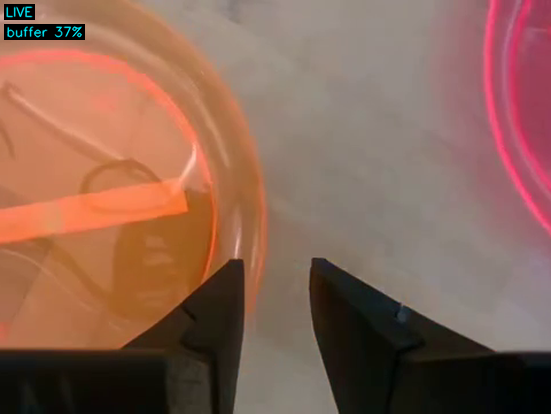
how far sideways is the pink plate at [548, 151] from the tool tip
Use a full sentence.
The side offset from the fingertips to the pink plate at [548, 151] works out to 0.096 meters to the right.
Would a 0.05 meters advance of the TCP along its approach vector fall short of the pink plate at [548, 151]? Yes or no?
no
